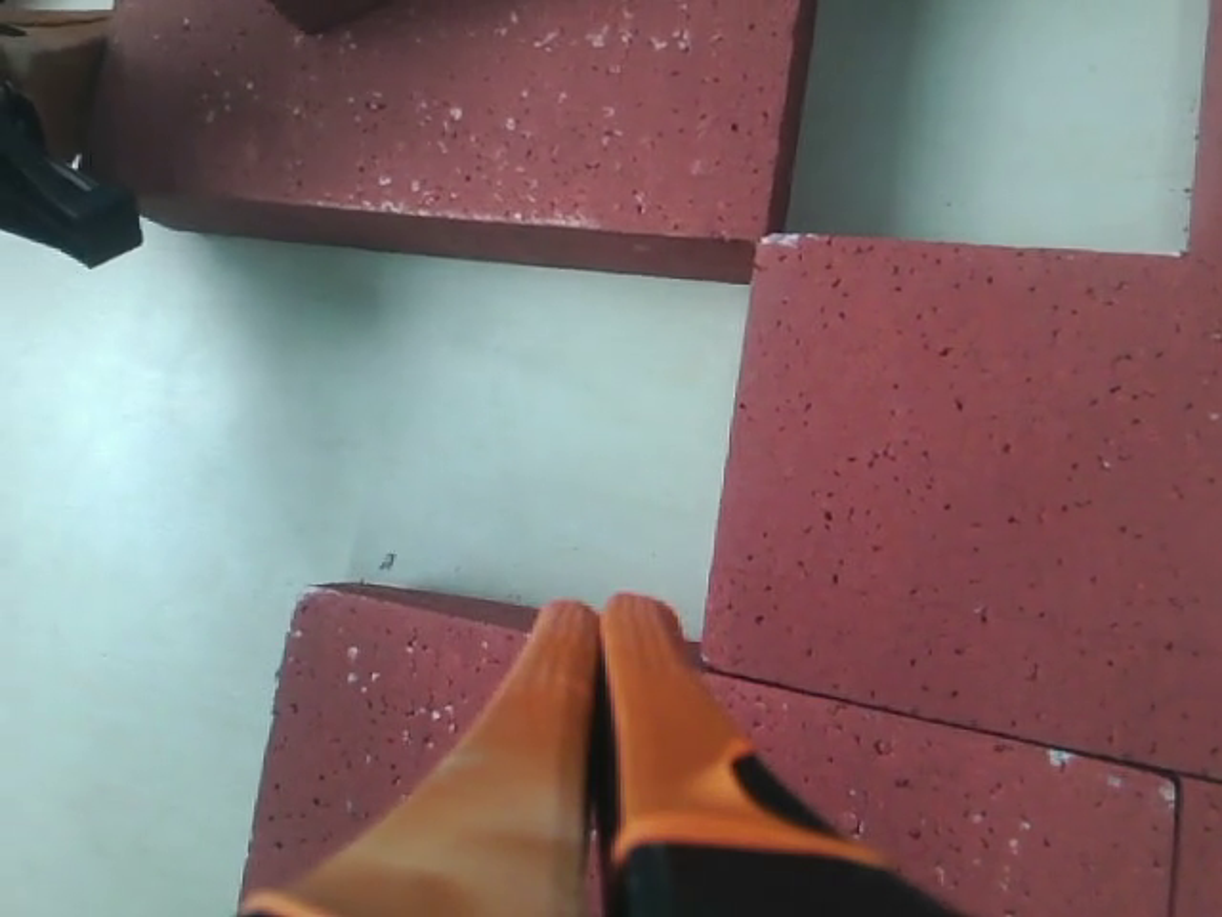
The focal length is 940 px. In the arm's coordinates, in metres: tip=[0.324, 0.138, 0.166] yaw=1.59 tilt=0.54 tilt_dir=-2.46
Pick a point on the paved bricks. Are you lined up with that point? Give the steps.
Paved bricks: pixel (974, 499)
Where the gripper would land: (774, 569)
Error right in the picture ≈ 0.049 m
Error up in the picture ≈ 0.020 m
Picture right, in the arm's axes = (cos(yaw), sin(yaw)) = (cos(1.59), sin(1.59)) = (-0.019, 1.000)
Picture up, in the arm's axes = (-sin(yaw), cos(yaw)) = (-1.000, -0.019)
Move = error right × picture right + error up × picture up = 0.049 × (-0.019, 1.000) + 0.020 × (-1.000, -0.019) = (-0.021, 0.049) m
Goal = tip + move = (0.324, 0.138) + (-0.021, 0.049) = (0.303, 0.187) m
Length of the move = √((-0.021)² + 0.049²) = 0.053 m
Lined up (within 0.02 m)? 0.053 ≥ 0.02, so no
